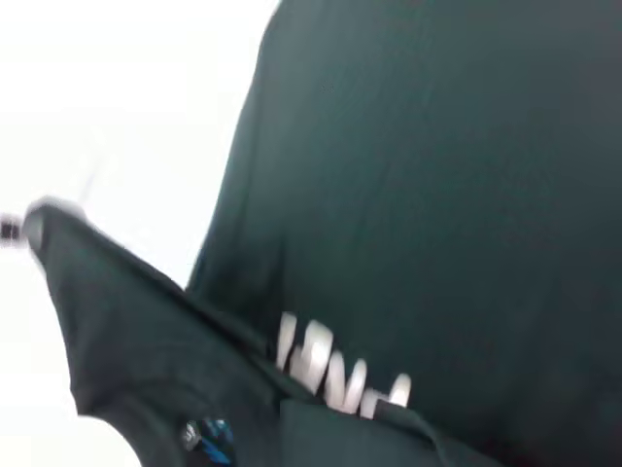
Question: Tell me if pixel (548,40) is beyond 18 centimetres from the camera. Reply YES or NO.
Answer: YES

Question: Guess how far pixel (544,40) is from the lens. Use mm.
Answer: 356 millimetres

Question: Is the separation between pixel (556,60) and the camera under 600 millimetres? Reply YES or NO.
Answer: YES

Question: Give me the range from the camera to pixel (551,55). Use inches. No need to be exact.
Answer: 14 inches

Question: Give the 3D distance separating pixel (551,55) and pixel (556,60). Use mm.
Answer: 5 millimetres

